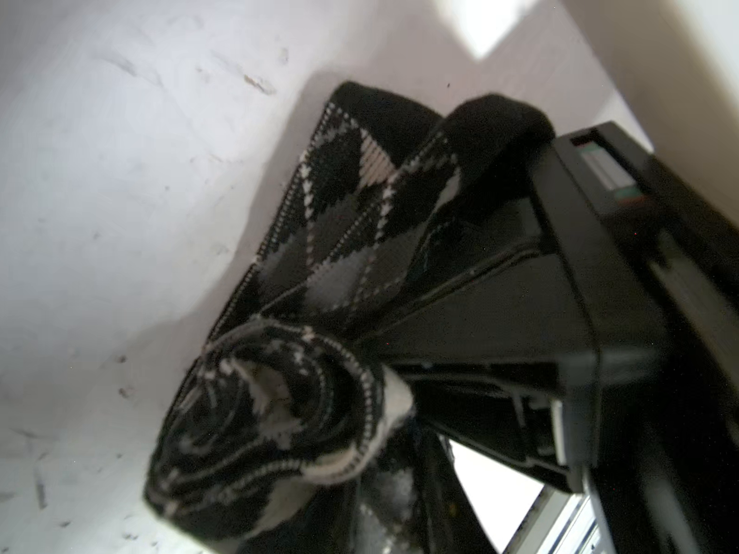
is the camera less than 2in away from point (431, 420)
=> No.
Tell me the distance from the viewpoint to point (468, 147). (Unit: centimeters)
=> About 8.0cm.
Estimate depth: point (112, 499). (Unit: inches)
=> About 3.9in.
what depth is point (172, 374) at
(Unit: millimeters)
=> About 97mm.
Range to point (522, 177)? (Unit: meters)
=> About 0.087m.
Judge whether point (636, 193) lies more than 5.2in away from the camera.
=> No.
